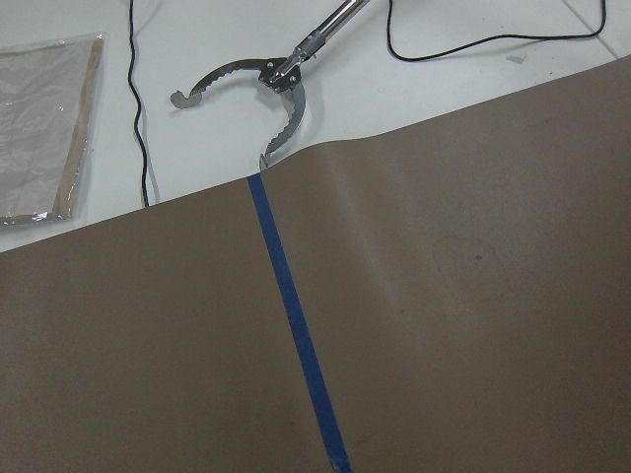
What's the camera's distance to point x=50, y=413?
27.6 cm.
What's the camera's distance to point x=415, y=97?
50.0 cm.
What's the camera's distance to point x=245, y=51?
56.1 cm.
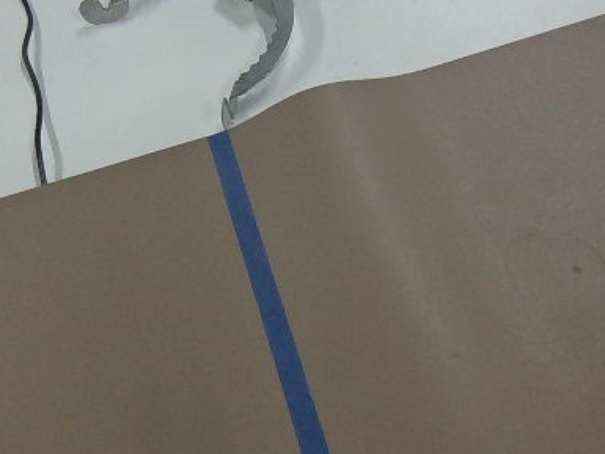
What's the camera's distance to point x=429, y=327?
29.0 cm.
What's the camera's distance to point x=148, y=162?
33.9 cm.
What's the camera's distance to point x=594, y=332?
28.4 cm.
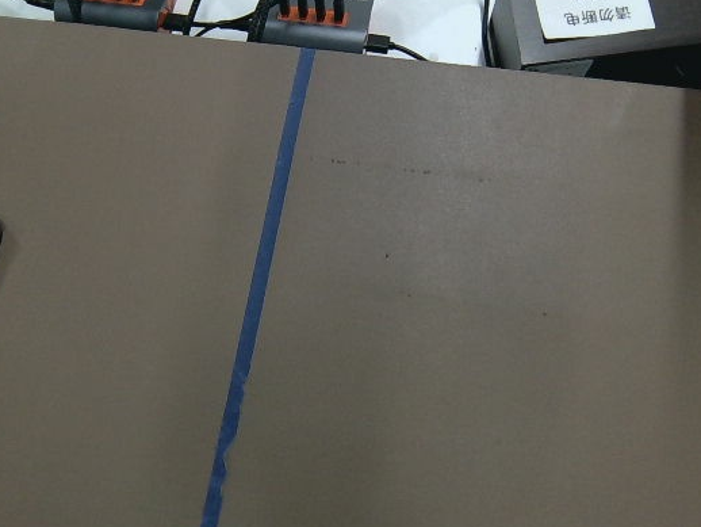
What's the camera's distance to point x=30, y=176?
41.3 cm.
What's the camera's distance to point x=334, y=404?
36.9 cm.
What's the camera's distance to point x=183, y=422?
37.1 cm.
